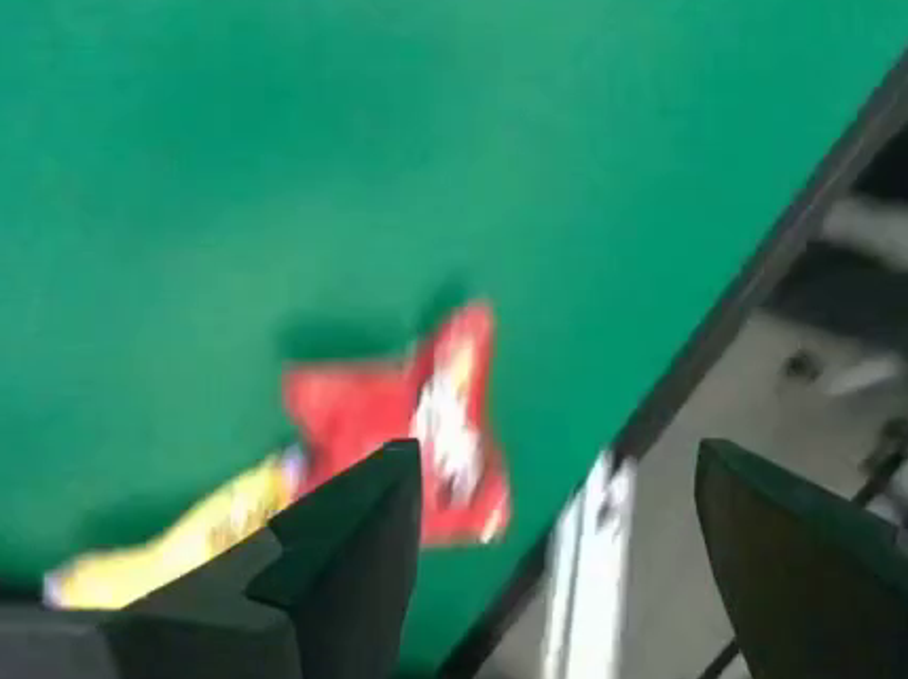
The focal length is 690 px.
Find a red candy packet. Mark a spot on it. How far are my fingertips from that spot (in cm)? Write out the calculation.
Where the fingertips would meet: pixel (569, 474), depth ≈ 11.0 cm
Red candy packet: pixel (362, 405), depth ≈ 20.9 cm
Forward = object depth - fingertip depth = 20.9 - 11.0 = 9.9 cm
Right of the fingertips ≈ -5.4 cm
Down from the fingertips ≈ -0.4 cm
Total distance = √(forward² + right² + down²) = √(9.9² + (-5.4)² + (-0.4)²) = 11.3 cm
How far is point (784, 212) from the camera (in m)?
0.240
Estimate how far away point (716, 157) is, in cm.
22.1
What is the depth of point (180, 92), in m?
0.164
